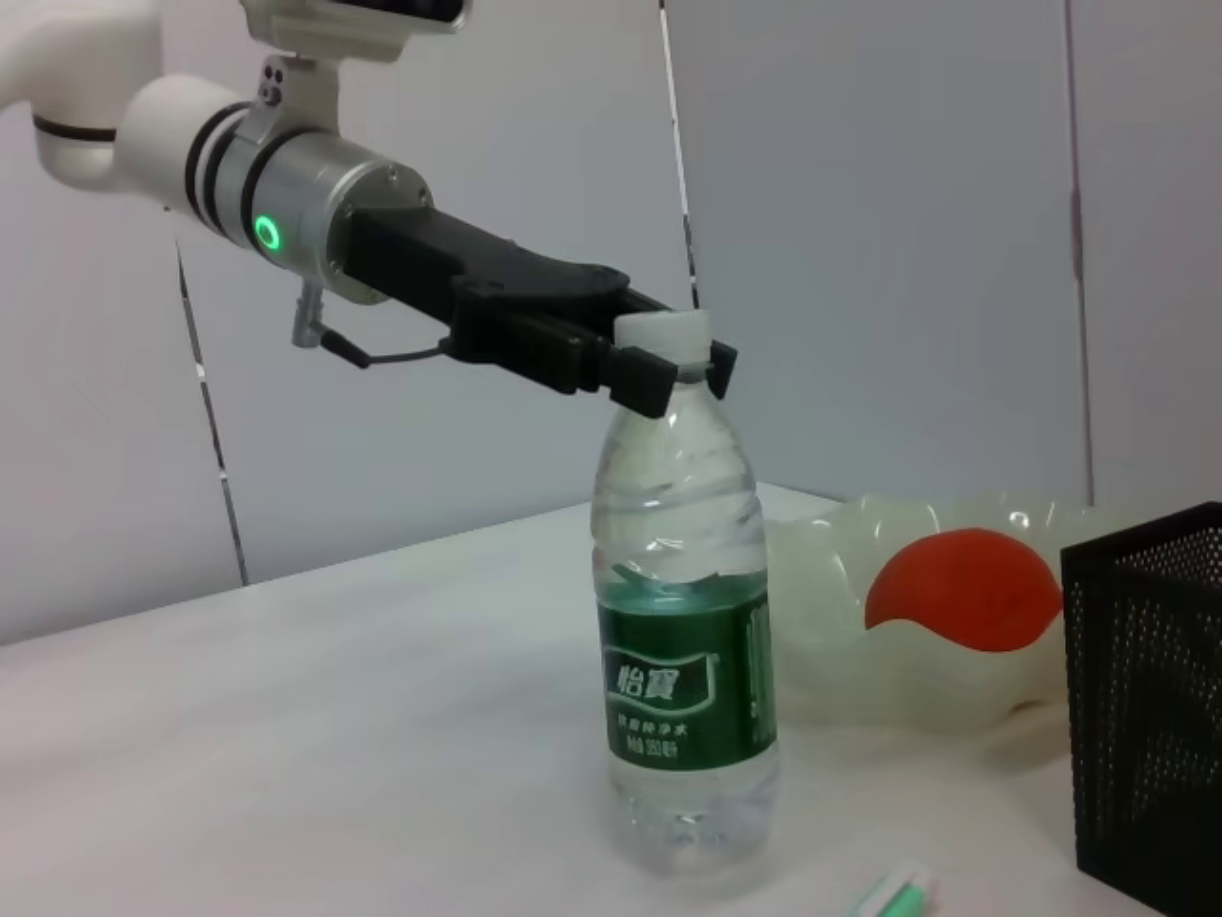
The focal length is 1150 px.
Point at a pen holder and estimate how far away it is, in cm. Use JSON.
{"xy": [1142, 587], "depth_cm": 33.4}
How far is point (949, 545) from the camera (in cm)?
51.0
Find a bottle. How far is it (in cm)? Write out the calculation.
Pixel: (680, 554)
Opposite edges: (665, 314), (698, 869)
Apparent size = √((698 - 665)² + (869 - 314)²) = 556 px
Physical size ≈ 19.9 cm
Distance = focal length · physical size / apparent size = 1150 · 19.9 / 556 = 41.2 cm
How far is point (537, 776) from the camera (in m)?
0.501
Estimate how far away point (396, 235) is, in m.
0.413
